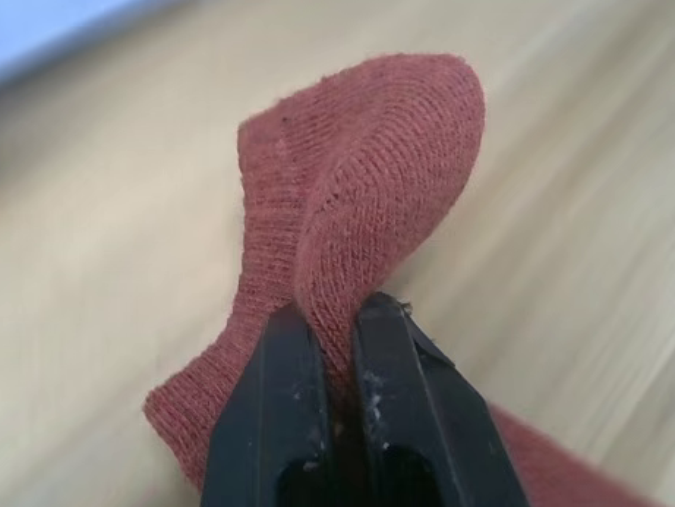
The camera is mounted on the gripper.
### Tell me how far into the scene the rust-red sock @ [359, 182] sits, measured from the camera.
9.4 centimeters

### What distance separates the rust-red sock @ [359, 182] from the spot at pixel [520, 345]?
10.3 centimeters

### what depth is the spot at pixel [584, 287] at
19.1 centimeters

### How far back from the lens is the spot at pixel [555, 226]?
20.3 centimeters

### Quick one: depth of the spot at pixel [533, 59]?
25.5 centimeters

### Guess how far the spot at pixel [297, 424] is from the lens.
6.7 centimeters

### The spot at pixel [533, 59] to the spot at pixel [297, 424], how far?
23.2 centimeters

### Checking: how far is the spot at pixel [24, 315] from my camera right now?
15.8 centimeters

